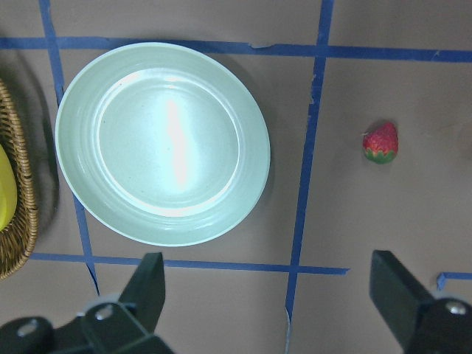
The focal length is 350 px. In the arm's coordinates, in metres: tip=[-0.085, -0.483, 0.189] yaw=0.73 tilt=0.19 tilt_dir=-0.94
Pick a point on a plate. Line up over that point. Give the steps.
Plate: pixel (163, 147)
Spot straight below the gripper: (261, 147)
Offset right in the image ≈ -0.095 m
Offset up in the image ≈ -0.004 m
Image right, in the arm's axes = (cos(yaw), sin(yaw)) = (cos(0.73), sin(0.73)) = (0.745, 0.667)
Image up, in the arm's axes = (-sin(yaw), cos(yaw)) = (-0.667, 0.745)
Move = offset right * image right + offset up * image up = -0.095 * (0.745, 0.667) + (-0.004) * (-0.667, 0.745) = (-0.068, -0.066) m
Target = tip + move = (-0.085, -0.483) + (-0.068, -0.066) = (-0.153, -0.549) m
Distance to move = sqrt((-0.068)^2 + (-0.066)^2) = 0.095 m
Lined up before the move (within 0.02 m)? 0.095 >= 0.02, so no
